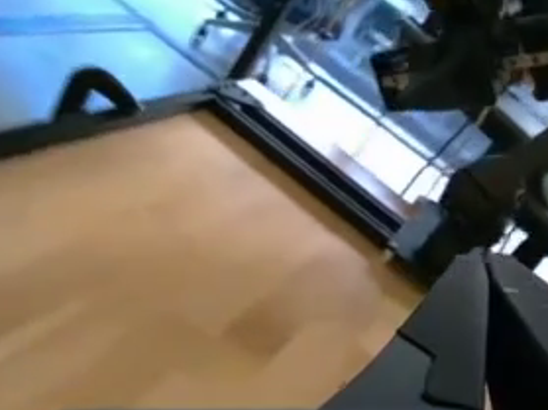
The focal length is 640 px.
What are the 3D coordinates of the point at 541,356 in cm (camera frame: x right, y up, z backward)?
(3.0, -1.7, -6.8)

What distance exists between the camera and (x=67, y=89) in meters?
0.73

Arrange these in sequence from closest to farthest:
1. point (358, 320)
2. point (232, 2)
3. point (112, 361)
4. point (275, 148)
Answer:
1. point (112, 361)
2. point (358, 320)
3. point (275, 148)
4. point (232, 2)

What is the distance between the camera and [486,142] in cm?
116.9

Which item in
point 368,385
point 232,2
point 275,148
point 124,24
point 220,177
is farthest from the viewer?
point 232,2

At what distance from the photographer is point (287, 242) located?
0.74m

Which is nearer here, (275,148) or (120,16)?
(275,148)

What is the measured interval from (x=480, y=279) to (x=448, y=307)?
13mm

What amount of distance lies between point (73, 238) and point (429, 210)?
19.71 inches

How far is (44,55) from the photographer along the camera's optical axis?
2.54 metres

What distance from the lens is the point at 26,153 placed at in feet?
2.09

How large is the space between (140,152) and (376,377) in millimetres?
686

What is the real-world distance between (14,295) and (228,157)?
0.36m

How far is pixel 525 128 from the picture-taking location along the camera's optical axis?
106.4cm

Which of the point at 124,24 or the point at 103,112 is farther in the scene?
the point at 124,24

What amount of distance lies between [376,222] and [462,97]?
1.215ft

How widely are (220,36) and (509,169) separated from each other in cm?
291.9

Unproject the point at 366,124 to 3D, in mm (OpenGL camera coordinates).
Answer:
(489, 423, -3316)

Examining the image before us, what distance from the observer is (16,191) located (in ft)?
1.95

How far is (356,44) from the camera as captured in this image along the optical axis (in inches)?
139.24

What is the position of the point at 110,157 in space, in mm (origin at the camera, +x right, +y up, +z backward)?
(-160, 49, -698)

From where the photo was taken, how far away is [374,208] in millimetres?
872

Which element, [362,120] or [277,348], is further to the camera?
[362,120]
